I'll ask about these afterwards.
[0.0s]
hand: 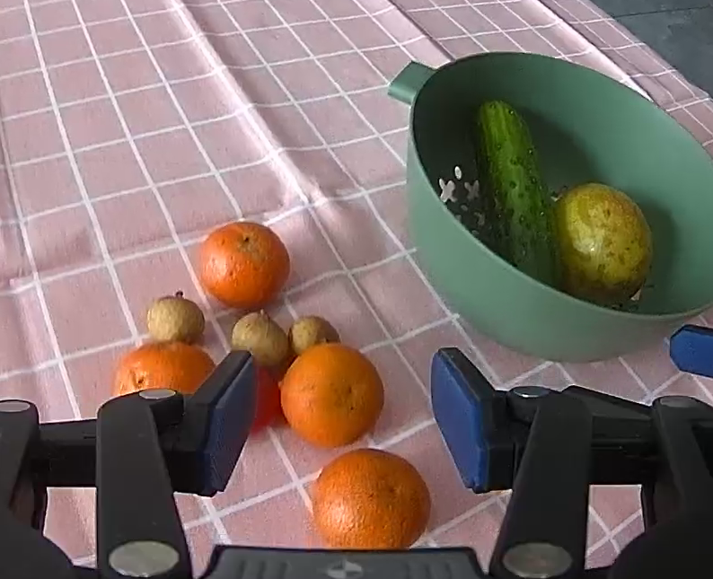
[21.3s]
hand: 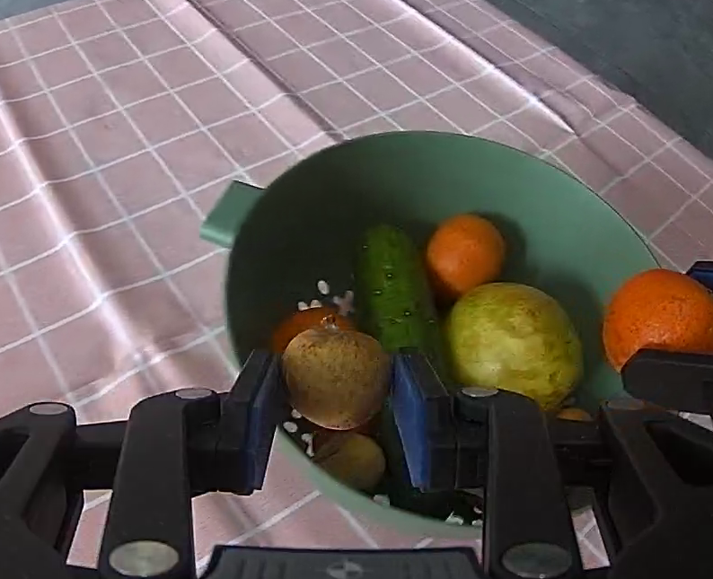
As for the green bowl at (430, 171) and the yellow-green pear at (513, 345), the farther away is the green bowl.
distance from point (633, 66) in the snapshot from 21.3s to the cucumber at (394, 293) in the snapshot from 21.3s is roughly 134.5 cm
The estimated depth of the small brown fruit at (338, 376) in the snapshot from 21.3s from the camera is 15.4 cm.
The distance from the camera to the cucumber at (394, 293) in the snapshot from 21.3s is 30.0 cm.
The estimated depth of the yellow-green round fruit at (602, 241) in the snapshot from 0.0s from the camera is 33.5 cm.
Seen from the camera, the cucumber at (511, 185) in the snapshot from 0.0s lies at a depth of 34.4 cm.
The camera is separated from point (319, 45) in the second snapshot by 49.8 cm.
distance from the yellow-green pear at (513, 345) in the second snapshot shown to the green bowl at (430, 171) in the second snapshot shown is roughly 10.3 cm
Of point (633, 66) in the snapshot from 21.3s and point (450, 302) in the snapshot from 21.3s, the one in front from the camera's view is point (450, 302) in the snapshot from 21.3s.
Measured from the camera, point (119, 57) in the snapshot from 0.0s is 43.8 cm away.
